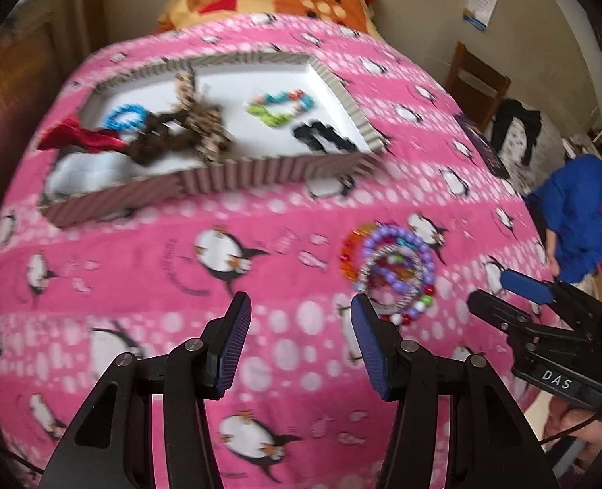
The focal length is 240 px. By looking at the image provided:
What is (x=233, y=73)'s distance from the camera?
28.1 cm

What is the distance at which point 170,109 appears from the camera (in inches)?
9.04

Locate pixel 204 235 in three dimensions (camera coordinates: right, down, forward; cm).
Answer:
(-7.4, -0.7, 17.8)

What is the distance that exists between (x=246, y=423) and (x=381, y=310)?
129 mm

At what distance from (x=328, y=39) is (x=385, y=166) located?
0.351m

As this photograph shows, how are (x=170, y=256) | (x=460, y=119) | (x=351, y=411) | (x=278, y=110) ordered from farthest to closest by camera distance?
(x=460, y=119) → (x=278, y=110) → (x=170, y=256) → (x=351, y=411)

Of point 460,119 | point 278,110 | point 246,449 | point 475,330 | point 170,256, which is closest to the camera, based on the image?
point 246,449

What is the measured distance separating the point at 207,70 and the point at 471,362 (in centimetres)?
40.0

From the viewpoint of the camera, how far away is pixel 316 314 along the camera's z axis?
0.170m

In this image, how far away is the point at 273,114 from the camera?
0.249 meters

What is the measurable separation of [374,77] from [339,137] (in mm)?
237

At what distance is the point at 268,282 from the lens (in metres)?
0.173

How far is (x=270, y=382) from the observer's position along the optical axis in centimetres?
14.3

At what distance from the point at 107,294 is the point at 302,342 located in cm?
15.2

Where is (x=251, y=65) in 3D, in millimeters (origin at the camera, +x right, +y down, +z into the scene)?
(-71, -259, 281)

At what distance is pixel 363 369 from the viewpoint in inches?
6.19

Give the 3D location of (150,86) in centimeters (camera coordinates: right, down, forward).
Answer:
(-21.4, -22.3, 24.4)

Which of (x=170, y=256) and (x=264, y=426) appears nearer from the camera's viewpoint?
(x=264, y=426)

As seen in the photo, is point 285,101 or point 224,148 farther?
point 285,101

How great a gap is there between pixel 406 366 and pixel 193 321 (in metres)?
0.135

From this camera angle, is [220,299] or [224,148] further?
[224,148]

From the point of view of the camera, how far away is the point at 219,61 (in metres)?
0.259

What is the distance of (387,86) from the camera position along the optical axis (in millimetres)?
352
